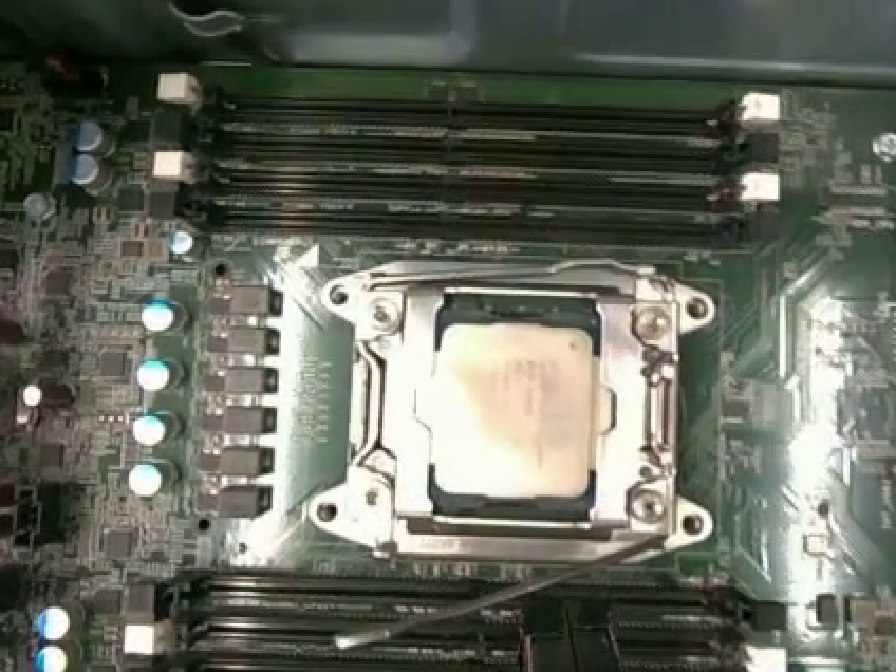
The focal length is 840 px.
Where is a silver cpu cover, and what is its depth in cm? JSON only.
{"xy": [514, 387], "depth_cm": 21.1}
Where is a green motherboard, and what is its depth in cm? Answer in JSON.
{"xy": [867, 457], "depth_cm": 21.9}
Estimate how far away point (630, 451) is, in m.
0.211
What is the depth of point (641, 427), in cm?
21.2
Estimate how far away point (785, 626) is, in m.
0.196
